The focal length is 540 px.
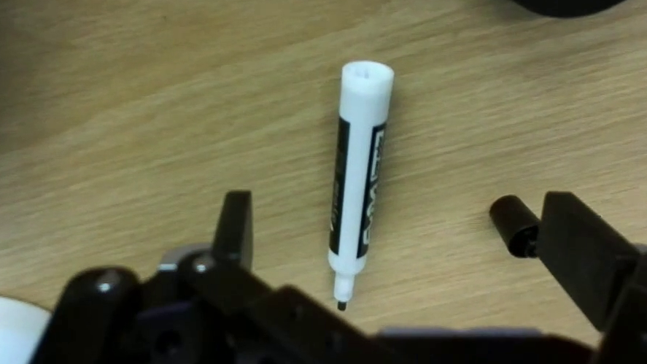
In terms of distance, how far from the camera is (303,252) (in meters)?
0.244

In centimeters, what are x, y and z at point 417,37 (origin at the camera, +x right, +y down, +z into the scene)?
(3.5, -5.3, 19.7)

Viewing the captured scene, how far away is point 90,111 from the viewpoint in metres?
0.190

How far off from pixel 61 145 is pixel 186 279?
0.116 meters

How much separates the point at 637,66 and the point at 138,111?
0.197 m

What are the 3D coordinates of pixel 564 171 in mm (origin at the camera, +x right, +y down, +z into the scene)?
(106, -5, 243)

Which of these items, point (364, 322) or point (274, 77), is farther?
point (364, 322)

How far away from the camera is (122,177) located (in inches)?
8.16

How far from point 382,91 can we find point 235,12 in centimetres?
5.7

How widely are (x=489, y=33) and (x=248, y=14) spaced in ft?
0.296

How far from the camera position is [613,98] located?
0.226 meters

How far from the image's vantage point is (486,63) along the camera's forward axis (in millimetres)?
207

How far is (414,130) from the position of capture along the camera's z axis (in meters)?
0.219

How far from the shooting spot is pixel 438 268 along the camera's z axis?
26.5cm

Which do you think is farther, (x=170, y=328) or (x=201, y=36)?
(x=201, y=36)

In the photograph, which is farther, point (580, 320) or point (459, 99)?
point (580, 320)

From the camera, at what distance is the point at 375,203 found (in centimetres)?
23.6
